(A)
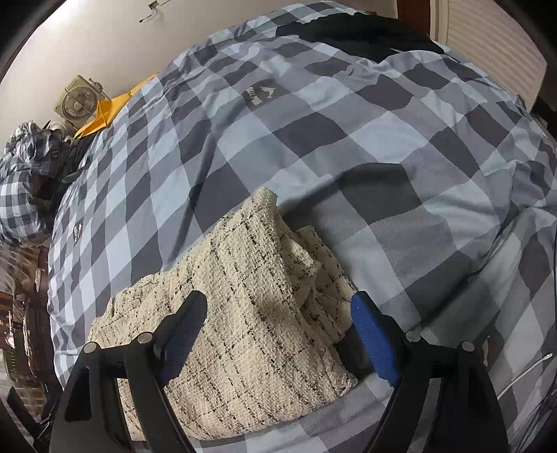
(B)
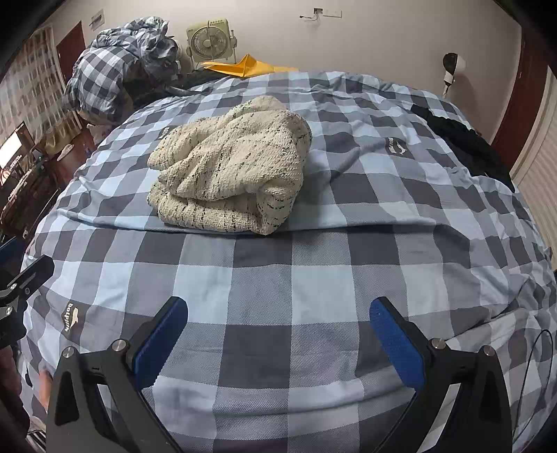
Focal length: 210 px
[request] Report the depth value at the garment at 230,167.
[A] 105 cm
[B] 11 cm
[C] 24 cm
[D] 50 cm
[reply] [C] 24 cm
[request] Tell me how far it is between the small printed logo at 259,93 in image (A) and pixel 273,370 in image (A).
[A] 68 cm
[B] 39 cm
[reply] [B] 39 cm
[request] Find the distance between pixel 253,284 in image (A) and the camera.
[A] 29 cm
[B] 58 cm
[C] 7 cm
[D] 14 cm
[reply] [D] 14 cm
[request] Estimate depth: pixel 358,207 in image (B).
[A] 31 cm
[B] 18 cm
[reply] [A] 31 cm
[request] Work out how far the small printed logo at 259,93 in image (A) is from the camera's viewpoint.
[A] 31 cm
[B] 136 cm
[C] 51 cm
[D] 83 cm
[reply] [A] 31 cm
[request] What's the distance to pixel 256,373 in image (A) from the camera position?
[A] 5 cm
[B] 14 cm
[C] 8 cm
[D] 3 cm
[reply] [B] 14 cm
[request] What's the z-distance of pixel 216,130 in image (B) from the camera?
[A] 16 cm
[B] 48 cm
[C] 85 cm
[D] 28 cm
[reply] [D] 28 cm
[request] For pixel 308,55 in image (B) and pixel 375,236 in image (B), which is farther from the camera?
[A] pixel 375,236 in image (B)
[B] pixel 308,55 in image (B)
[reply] [B] pixel 308,55 in image (B)
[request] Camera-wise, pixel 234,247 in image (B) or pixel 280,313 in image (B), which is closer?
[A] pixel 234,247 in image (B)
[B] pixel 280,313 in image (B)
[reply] [B] pixel 280,313 in image (B)
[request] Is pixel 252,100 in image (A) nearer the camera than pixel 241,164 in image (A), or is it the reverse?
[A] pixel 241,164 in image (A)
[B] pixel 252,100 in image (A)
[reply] [A] pixel 241,164 in image (A)
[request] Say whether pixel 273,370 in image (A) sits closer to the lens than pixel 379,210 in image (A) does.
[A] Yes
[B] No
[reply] [A] Yes
